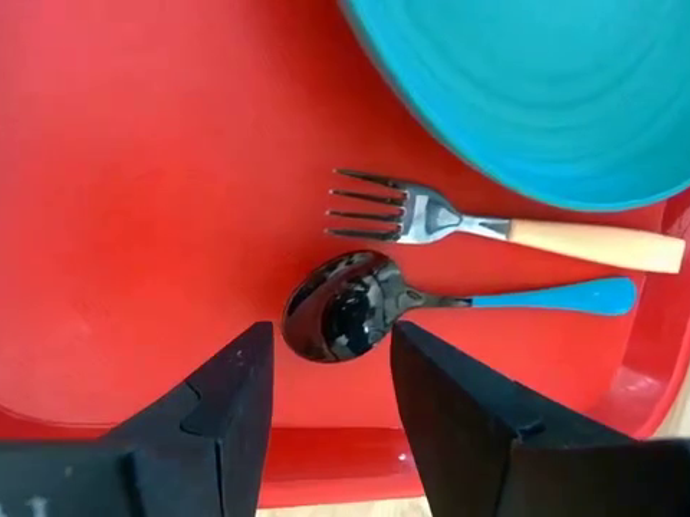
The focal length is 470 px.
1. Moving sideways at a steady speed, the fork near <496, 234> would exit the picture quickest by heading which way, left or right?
right
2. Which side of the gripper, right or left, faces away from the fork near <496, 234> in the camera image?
left
